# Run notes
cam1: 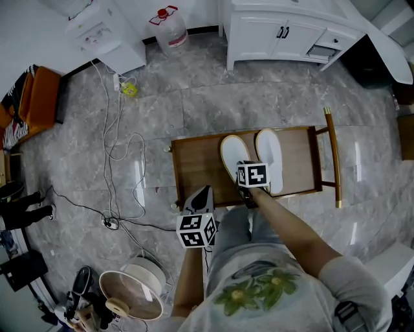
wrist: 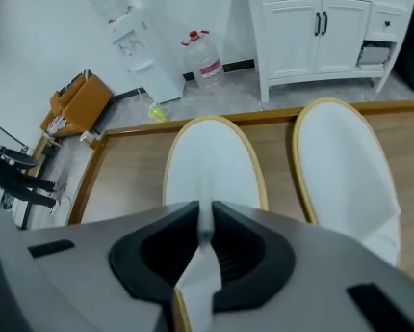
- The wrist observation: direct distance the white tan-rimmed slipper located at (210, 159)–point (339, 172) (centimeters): 14
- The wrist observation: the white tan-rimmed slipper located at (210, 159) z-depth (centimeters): 15
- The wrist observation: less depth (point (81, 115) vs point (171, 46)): point (171, 46)
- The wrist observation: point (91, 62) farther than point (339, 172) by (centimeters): 105
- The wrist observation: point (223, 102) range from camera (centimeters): 109
